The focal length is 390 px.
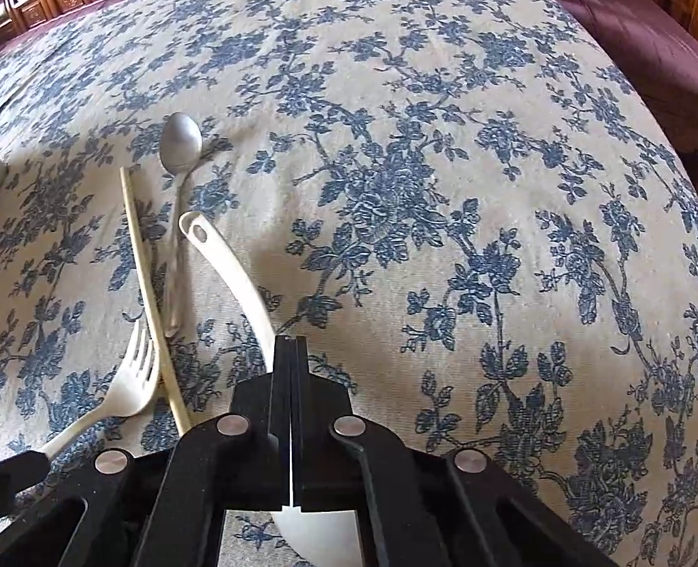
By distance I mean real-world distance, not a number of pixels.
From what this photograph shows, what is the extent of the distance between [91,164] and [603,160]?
345mm

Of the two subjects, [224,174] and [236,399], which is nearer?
[236,399]

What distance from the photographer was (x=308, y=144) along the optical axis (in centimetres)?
20.8

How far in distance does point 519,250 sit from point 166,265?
17.0cm

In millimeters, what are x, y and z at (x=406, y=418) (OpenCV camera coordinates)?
(23, 50, 138)

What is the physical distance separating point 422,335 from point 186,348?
0.324 feet

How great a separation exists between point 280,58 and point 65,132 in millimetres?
196

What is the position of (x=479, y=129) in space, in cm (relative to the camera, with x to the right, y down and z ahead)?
(8.1, -8.9, 20.8)

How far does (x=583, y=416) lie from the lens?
5.18 inches

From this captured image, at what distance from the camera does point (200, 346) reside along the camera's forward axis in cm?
15.4

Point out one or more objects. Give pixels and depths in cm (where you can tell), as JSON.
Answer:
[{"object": "white spoon", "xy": [229, 264], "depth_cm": 16.3}, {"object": "fork", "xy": [129, 389], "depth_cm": 14.2}, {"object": "purple cushioned bench", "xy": [667, 45]}]

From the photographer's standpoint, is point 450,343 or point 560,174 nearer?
point 450,343

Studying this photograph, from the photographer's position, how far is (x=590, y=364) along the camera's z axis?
5.57 inches

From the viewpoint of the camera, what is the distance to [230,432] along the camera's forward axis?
7.5 centimetres

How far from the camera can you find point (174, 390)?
5.59 inches

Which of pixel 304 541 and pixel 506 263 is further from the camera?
pixel 506 263

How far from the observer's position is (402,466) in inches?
2.73

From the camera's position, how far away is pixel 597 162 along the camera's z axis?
0.638 ft
